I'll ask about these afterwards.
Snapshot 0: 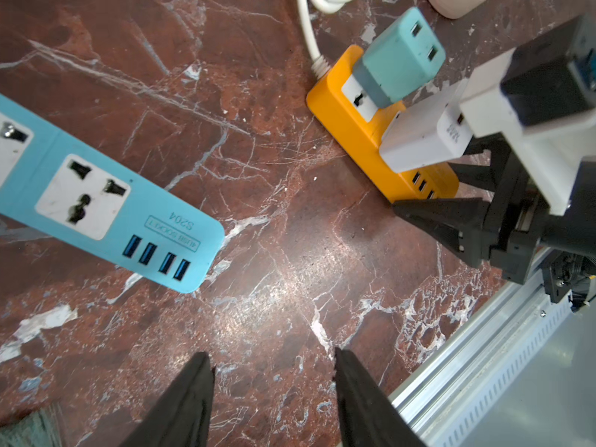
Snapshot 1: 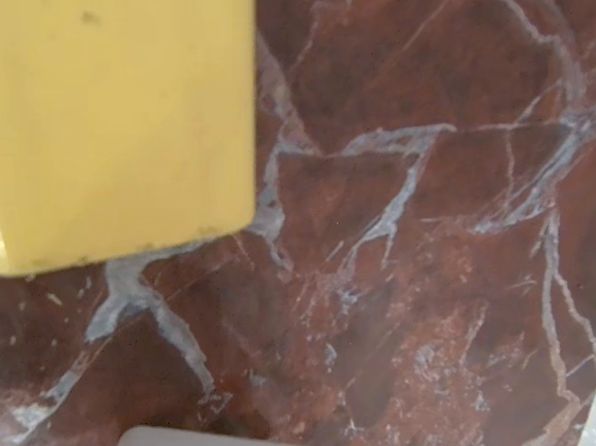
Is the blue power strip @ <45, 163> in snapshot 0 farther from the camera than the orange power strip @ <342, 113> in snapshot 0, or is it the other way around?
orange power strip

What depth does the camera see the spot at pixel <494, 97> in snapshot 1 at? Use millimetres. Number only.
126

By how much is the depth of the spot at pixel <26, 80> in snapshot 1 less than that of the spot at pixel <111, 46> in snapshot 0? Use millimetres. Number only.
98

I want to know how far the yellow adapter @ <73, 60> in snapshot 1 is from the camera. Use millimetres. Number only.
54

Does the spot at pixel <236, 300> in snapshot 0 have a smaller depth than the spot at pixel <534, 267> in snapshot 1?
no

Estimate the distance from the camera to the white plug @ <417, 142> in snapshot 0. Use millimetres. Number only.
181

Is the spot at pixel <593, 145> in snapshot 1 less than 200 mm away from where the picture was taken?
yes

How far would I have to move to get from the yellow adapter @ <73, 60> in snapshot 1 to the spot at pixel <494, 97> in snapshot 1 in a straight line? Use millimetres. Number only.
100

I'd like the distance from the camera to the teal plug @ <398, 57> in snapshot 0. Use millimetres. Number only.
171

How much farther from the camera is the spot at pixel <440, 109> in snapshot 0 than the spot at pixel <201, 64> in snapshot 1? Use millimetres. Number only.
113

